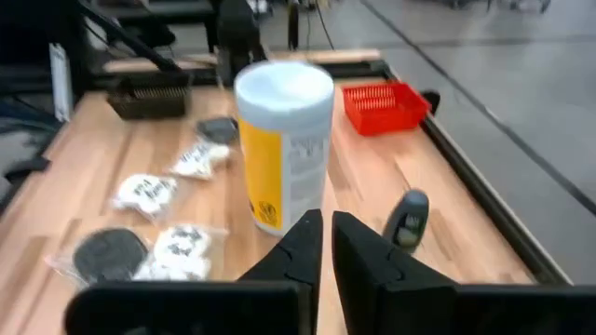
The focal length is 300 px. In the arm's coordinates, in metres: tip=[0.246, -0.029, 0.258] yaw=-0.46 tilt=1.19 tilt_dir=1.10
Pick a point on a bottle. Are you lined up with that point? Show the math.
Bottle: at (284, 89)
Spot straight below the gripper: below the picture
Offset right in the picture ≈ -0.022 m
Offset up in the picture ≈ 0.212 m
Picture right, in the arm's axes = (cos(yaw), sin(yaw)) = (cos(-0.46), sin(-0.46)) = (0.896, -0.444)
Picture up, in the arm's axes = (-sin(yaw), cos(yaw)) = (0.444, 0.896)
Move = offset right × picture right + offset up × picture up = -0.022 × (0.896, -0.444) + 0.212 × (0.444, 0.896) = (0.074, 0.200) m
New position = tip + move = (0.246, -0.029) + (0.074, 0.200) = (0.320, 0.171) m
Distance to move = √(0.074² + 0.200²) = 0.213 m
Lined up (within 0.02 m)? 0.213 ≥ 0.02, so no
